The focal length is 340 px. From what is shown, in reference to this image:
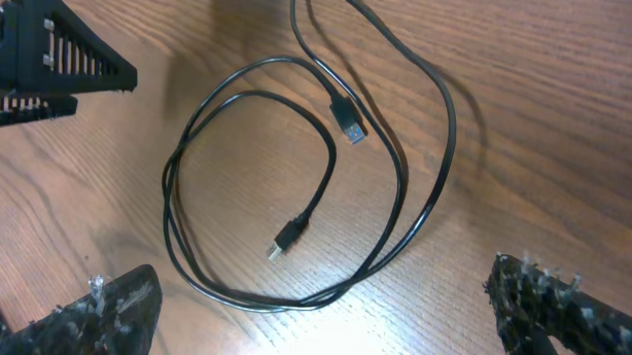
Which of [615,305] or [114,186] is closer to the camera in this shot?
[615,305]

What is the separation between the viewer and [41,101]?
0.273 meters

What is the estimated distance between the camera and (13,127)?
1.634 feet

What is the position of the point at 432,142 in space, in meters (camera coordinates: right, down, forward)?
(0.085, -0.025, 0.242)

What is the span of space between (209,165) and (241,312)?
0.139 metres

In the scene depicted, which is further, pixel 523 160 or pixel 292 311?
pixel 292 311

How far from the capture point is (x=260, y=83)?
0.319 meters

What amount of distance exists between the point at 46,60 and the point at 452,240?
10.49 inches

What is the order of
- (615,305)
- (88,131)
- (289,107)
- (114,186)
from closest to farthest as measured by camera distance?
(615,305) < (289,107) < (114,186) < (88,131)

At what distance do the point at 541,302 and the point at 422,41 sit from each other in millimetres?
233

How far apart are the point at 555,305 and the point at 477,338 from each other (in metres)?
0.160

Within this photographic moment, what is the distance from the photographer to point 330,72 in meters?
0.285

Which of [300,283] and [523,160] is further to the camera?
[300,283]

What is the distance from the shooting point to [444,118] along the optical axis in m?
0.242

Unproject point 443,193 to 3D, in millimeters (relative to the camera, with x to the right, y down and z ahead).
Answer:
(88, 11, 232)

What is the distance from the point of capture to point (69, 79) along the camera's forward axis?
196 millimetres

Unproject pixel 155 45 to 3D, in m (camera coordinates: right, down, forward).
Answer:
(-0.193, -0.159, 0.398)

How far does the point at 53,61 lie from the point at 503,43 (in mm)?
290

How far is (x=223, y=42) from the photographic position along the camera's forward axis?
1.154 ft

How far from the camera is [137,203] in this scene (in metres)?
0.353

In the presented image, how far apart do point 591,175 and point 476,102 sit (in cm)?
8.2

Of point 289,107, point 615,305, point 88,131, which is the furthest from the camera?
point 88,131

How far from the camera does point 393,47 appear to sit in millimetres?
270
